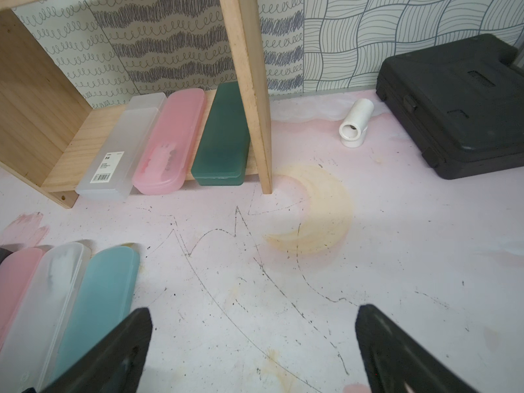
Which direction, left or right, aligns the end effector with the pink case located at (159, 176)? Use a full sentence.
Relative to my fingers, the pink case located at (159, 176) is on my left.
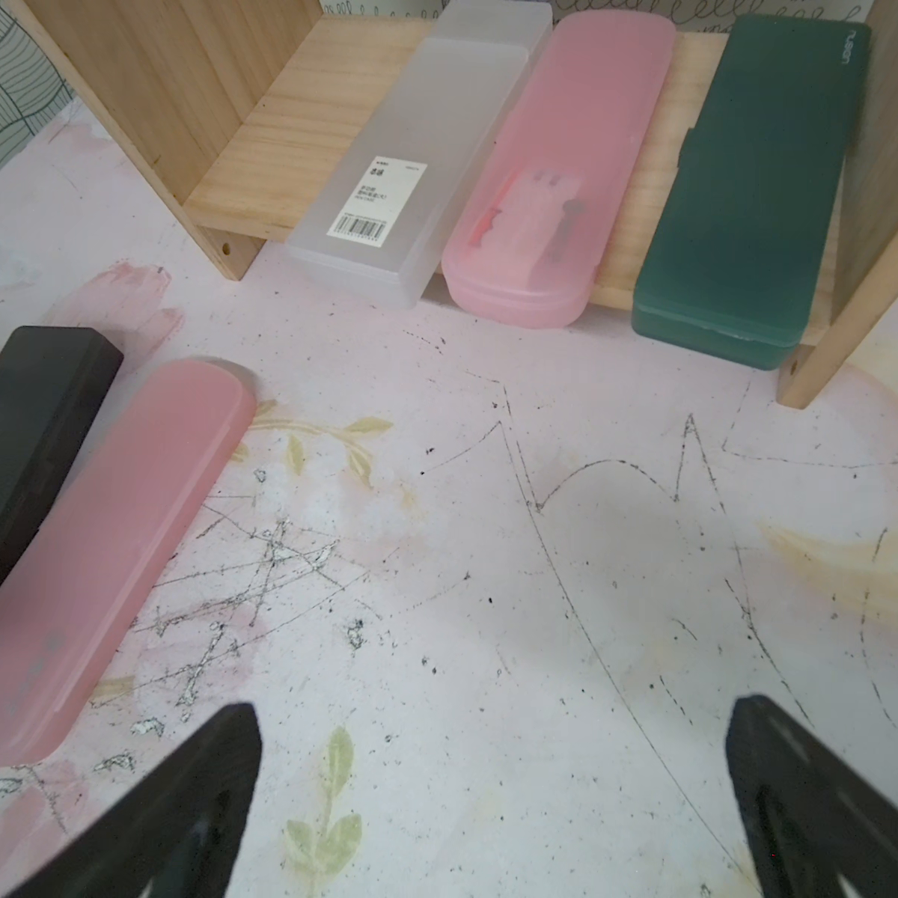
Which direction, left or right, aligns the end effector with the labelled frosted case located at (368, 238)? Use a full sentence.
Relative to my fingers, the labelled frosted case located at (368, 238) is on my left.
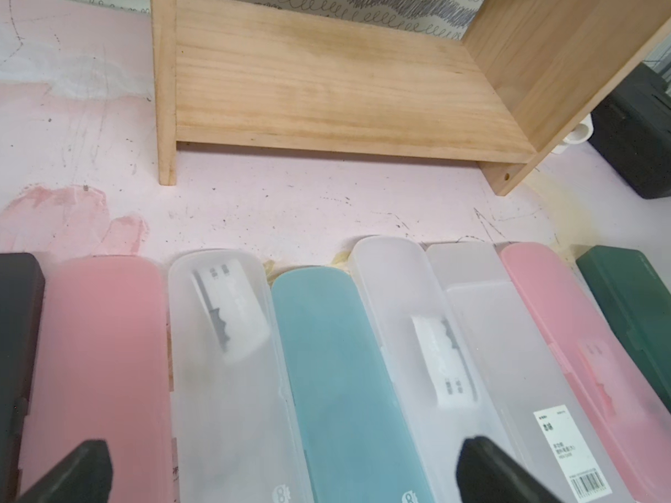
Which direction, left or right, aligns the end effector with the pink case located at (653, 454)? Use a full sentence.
Relative to my fingers, the pink case located at (653, 454) is on my right.
